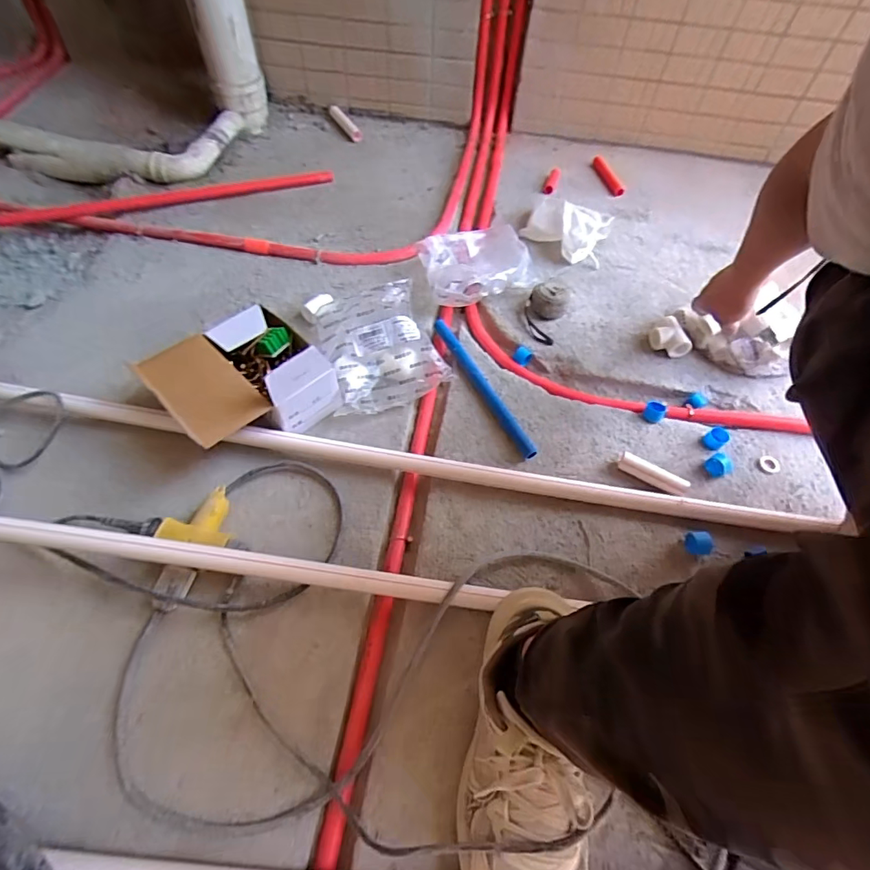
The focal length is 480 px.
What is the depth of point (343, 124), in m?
1.117
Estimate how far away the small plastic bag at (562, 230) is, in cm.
94.0
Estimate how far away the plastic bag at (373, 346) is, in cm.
74.1
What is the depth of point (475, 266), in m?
0.819
